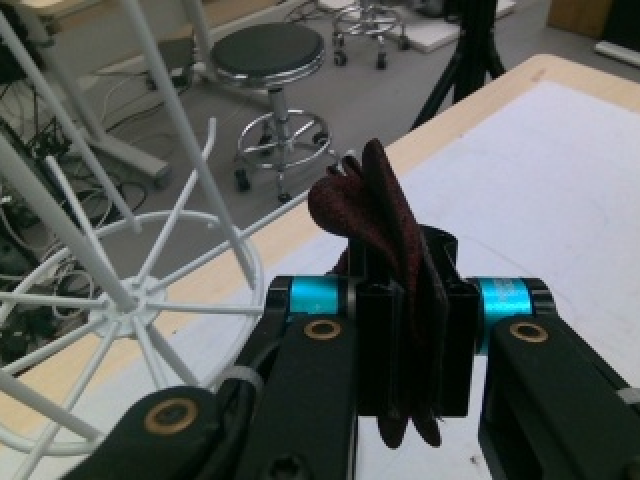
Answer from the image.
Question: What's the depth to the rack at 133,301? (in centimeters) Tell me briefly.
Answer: About 16.1cm from the camera.

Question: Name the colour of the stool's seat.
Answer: Black or dark grey

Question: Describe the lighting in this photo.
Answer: The scene is lit by fairly even indoor light, with no harsh shadows.

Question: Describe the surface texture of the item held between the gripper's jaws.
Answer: Woven and speckled, like fabric

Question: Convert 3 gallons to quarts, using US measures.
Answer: Three US gallons equal 12 quarts.

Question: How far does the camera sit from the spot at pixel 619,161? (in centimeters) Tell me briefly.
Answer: Approximately 47.5cm.

